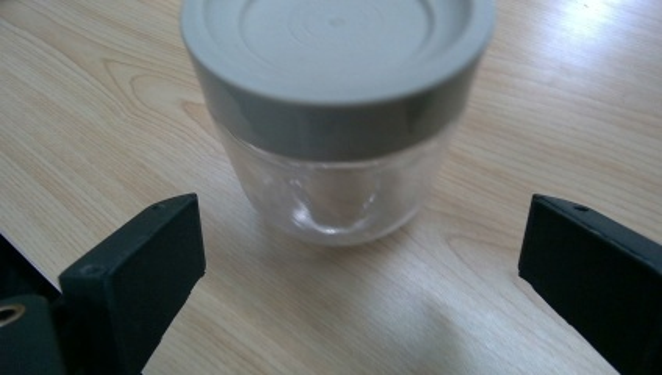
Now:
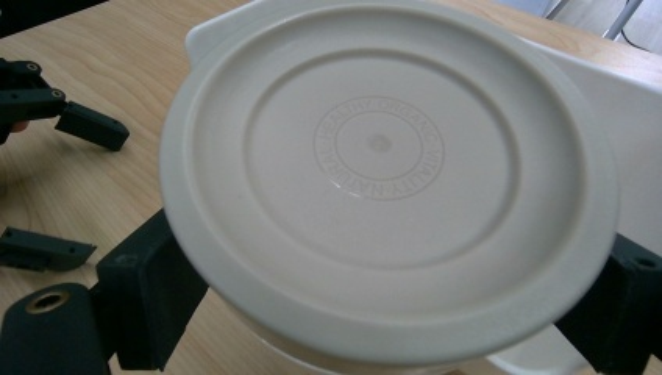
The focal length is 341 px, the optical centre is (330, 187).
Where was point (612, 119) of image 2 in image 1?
out of view
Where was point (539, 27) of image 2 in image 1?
out of view
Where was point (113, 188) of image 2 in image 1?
out of view
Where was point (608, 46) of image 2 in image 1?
out of view
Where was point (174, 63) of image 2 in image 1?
out of view
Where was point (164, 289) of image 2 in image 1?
on the gripper
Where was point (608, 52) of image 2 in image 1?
out of view
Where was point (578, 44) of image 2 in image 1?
out of view
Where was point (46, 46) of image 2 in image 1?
out of view
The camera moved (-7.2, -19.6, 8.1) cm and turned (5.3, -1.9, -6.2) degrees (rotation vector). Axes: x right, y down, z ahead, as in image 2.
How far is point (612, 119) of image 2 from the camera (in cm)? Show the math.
Match in image 1: out of view, so can't triangulate
Estimated depth ~ 17.4 cm
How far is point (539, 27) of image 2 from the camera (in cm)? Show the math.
Match in image 1: out of view, so can't triangulate
Estimated depth ~ 37.4 cm
